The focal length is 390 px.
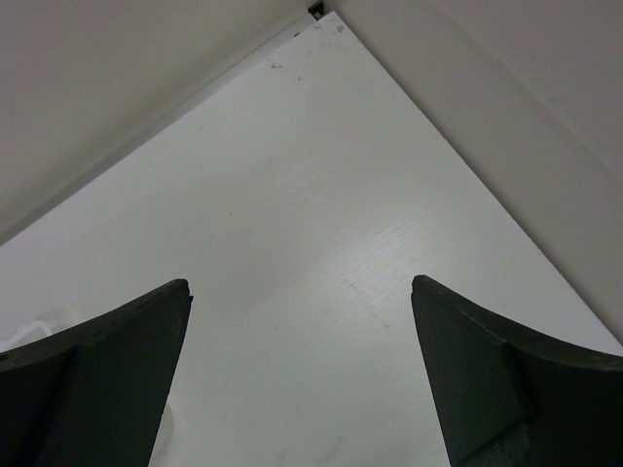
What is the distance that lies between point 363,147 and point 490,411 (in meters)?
0.410

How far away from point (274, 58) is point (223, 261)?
28.4cm

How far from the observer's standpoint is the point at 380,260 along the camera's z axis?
43.2cm

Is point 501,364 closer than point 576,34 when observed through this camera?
Yes

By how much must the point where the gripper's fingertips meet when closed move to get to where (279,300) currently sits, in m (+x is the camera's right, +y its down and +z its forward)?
(-0.034, 0.055, 0.297)

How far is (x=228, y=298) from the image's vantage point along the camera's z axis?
46.1cm

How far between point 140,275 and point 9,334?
21.0cm

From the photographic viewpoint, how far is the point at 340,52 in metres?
0.504

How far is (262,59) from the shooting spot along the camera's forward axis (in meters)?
0.533

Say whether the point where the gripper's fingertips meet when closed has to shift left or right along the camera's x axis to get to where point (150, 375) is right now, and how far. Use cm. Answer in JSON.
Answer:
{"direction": "left", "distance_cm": 4.3}

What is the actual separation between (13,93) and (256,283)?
0.345 metres

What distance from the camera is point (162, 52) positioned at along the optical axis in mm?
482

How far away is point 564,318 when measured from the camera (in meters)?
0.380

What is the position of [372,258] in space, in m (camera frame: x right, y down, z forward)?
(0.066, 0.025, 0.434)

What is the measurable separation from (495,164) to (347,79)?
21.8cm

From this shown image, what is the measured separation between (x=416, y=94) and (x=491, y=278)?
0.232 metres

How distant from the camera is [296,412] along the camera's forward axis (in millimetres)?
414

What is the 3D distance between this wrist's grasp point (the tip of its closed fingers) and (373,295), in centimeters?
28.8

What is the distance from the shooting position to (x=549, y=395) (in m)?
0.062

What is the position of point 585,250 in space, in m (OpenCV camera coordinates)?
(0.243, 0.013, 0.339)

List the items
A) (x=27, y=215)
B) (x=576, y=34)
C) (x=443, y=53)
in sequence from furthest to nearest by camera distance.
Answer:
(x=27, y=215) → (x=443, y=53) → (x=576, y=34)

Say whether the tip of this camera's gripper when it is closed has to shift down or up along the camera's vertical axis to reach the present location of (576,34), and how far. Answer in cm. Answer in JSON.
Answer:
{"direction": "up", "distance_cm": 13.6}

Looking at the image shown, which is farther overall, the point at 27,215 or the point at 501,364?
the point at 27,215

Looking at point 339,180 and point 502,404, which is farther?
point 339,180

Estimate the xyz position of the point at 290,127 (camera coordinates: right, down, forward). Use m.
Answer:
(-0.029, -0.139, 0.494)

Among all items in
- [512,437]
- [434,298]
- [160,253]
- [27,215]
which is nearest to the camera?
[512,437]

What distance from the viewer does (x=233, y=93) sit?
52.7 cm
